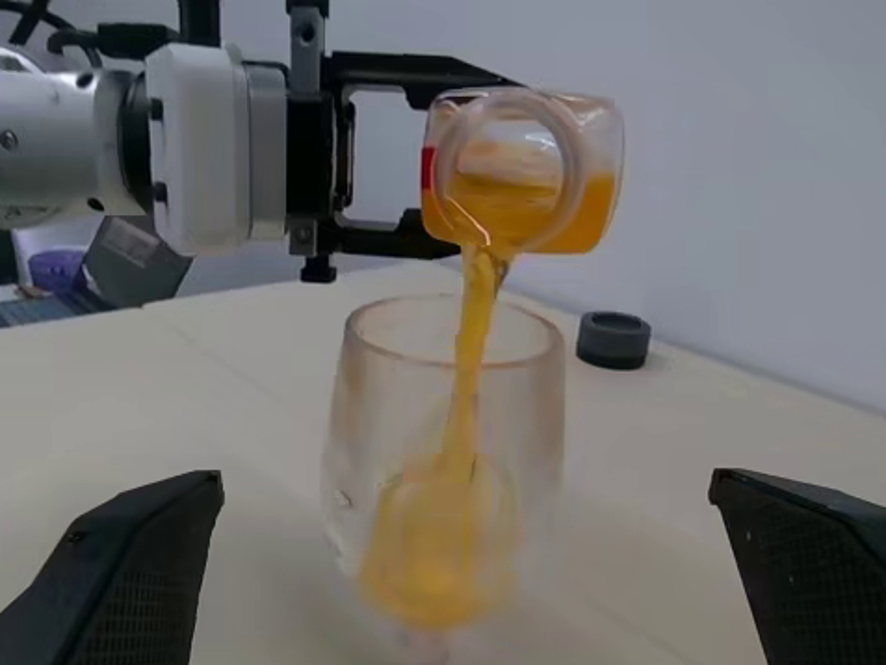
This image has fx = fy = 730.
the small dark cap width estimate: 62 millimetres
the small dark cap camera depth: 654 millimetres
